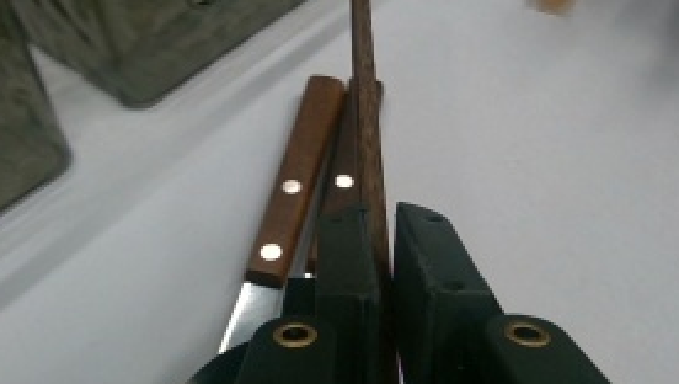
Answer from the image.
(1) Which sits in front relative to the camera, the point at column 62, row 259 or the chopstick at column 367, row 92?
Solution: The chopstick at column 367, row 92.
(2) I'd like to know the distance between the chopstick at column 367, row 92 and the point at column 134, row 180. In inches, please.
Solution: ~4.5 inches.
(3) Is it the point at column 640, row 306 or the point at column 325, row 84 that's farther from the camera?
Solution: The point at column 325, row 84.
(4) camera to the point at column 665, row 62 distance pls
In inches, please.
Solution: ~11.1 inches.
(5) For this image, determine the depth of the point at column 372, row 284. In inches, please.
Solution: ~3.1 inches.
